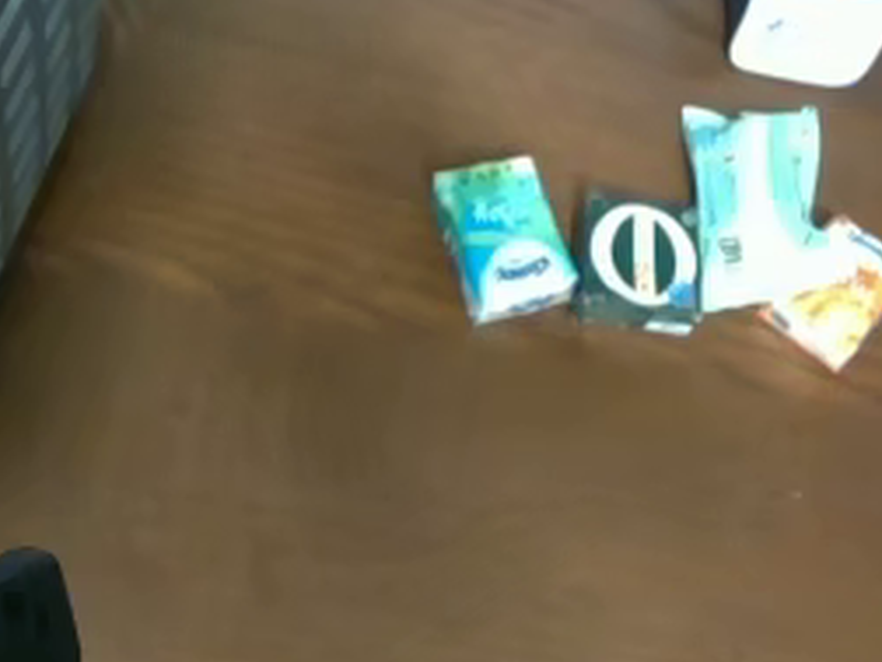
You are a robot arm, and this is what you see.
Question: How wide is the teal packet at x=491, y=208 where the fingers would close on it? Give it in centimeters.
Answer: about 5.3 cm

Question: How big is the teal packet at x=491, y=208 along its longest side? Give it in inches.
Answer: about 3.0 in

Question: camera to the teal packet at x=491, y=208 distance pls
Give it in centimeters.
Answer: about 55.7 cm

